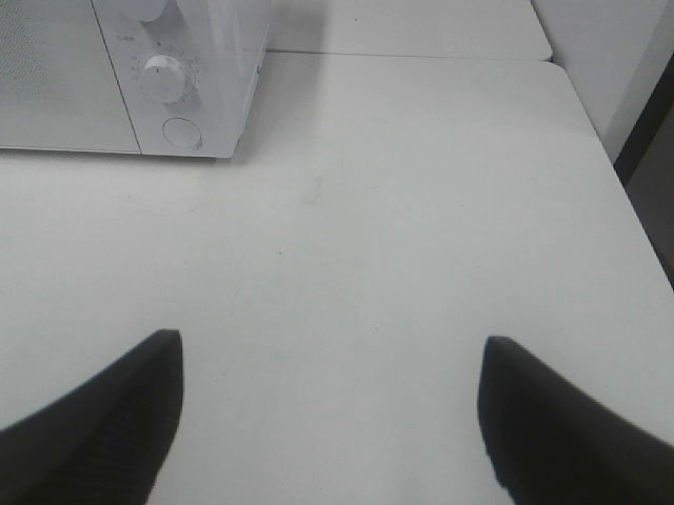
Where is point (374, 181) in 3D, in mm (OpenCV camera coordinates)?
(37, -52, 521)

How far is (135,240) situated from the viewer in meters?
0.467

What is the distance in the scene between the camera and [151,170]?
53.2 centimetres

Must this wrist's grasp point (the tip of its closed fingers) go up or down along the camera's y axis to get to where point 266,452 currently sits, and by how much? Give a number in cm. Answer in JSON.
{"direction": "down", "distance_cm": 11.0}

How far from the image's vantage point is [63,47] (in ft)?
1.466

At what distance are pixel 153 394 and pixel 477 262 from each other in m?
0.386

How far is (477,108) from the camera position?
0.608 meters

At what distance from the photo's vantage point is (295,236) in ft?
1.543

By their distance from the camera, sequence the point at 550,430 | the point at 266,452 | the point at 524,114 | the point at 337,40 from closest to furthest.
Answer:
the point at 550,430, the point at 266,452, the point at 524,114, the point at 337,40

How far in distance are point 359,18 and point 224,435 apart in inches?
23.85

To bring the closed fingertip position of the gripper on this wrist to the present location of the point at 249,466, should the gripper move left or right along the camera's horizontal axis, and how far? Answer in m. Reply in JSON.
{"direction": "left", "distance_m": 0.056}

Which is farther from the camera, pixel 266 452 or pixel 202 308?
pixel 202 308

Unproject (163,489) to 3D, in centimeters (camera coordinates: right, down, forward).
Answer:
(-10.7, 15.8, 32.7)

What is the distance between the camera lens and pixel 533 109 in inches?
23.92

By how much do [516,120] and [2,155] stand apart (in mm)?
548

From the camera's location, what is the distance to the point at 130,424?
0.286 ft

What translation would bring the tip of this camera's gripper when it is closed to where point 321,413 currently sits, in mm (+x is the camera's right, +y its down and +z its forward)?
(-11, 91, 238)

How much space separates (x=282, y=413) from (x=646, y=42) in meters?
0.465

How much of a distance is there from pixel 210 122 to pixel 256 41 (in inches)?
6.47

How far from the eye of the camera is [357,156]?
0.548 m

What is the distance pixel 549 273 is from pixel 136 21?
39.5 cm

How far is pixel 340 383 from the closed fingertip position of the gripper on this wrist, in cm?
26.4

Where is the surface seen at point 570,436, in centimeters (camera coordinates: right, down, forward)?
(3.7, 3.3, 8.6)

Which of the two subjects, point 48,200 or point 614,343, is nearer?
point 614,343

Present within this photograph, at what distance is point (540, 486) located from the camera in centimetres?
9.5

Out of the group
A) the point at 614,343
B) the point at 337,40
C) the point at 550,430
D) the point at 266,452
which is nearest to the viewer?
the point at 550,430

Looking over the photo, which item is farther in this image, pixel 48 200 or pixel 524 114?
pixel 524 114
